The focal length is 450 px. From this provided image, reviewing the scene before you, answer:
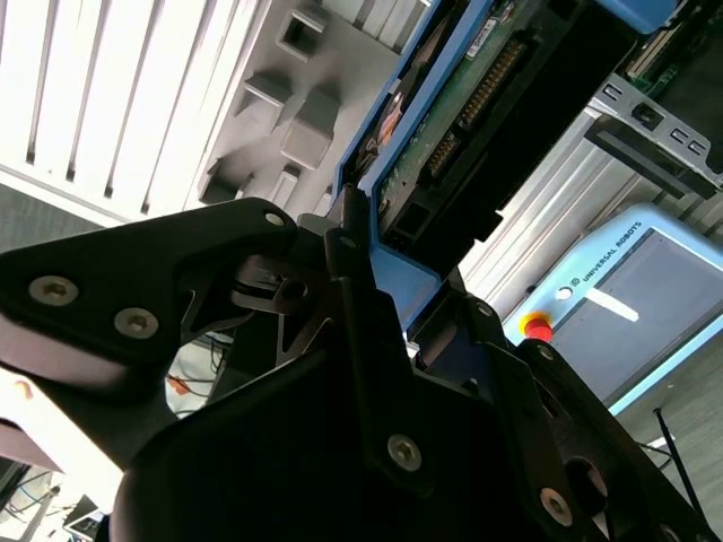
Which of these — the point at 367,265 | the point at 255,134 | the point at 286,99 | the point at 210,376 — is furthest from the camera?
the point at 210,376

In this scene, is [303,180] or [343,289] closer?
[343,289]

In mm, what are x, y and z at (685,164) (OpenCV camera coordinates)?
(212, -67, 289)

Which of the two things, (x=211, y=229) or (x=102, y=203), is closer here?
(x=211, y=229)

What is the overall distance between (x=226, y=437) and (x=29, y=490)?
8.362ft

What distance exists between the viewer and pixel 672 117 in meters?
0.258

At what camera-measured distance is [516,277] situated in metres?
0.521

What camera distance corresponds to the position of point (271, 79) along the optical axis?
0.405 metres

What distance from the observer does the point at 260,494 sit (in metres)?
0.060

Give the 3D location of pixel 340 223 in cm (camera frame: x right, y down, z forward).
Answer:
(-0.6, -1.3, 13.3)

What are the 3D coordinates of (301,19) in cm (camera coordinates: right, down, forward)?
(-4.6, -19.4, 34.8)

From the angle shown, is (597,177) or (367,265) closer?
(367,265)

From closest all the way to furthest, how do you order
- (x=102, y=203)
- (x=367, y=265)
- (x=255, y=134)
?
1. (x=367, y=265)
2. (x=255, y=134)
3. (x=102, y=203)

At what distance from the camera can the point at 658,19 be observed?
95 mm

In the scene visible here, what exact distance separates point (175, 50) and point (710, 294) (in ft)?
2.010

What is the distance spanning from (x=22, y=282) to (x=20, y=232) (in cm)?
170.6

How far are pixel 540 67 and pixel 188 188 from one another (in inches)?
16.94

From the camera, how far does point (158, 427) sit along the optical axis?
0.070 m

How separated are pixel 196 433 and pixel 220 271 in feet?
0.150

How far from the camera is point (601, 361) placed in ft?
1.793

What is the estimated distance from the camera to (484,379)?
3.96 inches

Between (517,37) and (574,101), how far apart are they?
20 mm

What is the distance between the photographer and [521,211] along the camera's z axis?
18.76 inches
